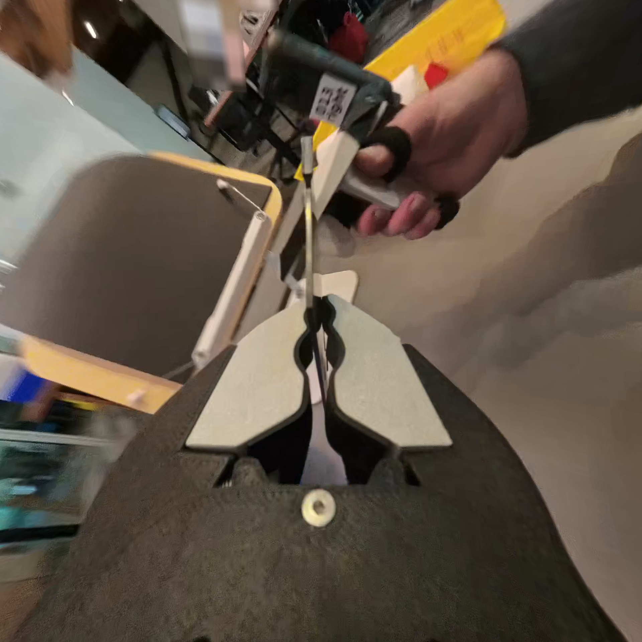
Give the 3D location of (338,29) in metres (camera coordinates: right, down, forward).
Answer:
(0.172, -2.863, 2.644)

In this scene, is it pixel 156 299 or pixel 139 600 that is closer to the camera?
pixel 139 600

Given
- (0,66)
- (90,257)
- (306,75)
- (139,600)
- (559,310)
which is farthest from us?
(0,66)

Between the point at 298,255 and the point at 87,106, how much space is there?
24.681 feet

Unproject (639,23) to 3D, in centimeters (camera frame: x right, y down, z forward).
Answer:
(19.0, -17.7, 16.1)

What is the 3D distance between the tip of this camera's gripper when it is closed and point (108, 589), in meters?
0.119

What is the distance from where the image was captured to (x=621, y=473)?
0.596 feet

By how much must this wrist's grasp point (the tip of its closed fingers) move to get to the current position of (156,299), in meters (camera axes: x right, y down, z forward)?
(-0.202, -0.016, 0.188)

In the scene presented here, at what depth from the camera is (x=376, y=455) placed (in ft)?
0.214

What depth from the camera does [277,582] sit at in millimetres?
41

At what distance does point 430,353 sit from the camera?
1.004ft

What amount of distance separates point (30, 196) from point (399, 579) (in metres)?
4.933

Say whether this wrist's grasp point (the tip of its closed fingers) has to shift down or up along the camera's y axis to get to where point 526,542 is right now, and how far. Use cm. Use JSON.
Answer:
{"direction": "down", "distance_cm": 5.0}

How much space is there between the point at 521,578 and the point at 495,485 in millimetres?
17

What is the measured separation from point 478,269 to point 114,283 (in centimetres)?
44.1

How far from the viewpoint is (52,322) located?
0.326 m

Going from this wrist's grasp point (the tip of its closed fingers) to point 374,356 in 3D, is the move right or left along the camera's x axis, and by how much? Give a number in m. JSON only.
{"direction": "right", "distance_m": 0.017}

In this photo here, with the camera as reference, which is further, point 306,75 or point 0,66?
point 0,66

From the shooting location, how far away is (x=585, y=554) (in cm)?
17.9

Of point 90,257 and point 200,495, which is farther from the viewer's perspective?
point 90,257

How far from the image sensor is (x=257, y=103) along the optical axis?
2.524 metres

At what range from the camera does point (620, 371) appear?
0.200 metres

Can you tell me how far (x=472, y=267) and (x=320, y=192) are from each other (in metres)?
0.234

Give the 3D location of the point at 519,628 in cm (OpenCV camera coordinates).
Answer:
(2.7, 4.2, 3.7)

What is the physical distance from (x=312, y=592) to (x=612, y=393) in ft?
0.881

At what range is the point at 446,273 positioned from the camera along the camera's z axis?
331mm

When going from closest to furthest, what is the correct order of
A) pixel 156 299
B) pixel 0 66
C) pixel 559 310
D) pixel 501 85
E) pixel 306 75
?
pixel 501 85, pixel 306 75, pixel 559 310, pixel 156 299, pixel 0 66
